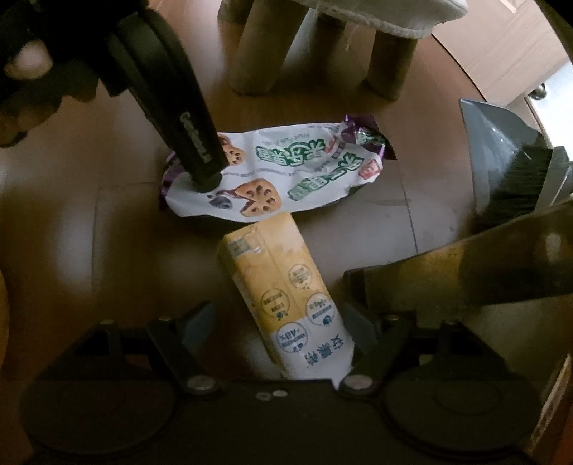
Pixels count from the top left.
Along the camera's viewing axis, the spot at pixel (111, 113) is 0.194 metres out.
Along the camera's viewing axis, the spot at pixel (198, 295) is 0.180 metres out.
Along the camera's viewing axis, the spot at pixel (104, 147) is 0.186 metres out.
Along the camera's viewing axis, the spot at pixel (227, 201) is 0.178 metres out.
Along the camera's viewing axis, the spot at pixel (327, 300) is 0.149 metres out.
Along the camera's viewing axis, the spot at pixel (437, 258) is 0.128 metres out.
